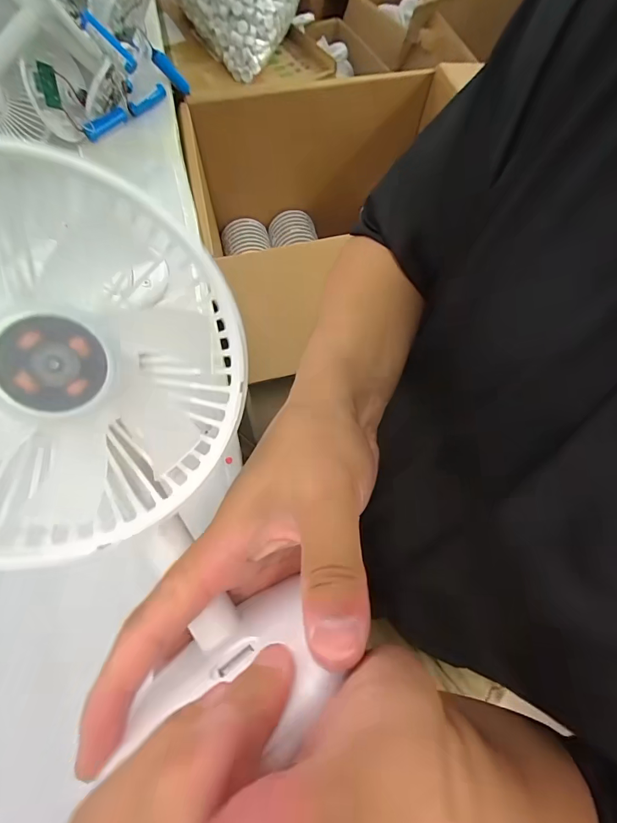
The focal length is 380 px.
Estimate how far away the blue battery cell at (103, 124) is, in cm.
56.6
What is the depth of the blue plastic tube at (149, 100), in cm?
58.6
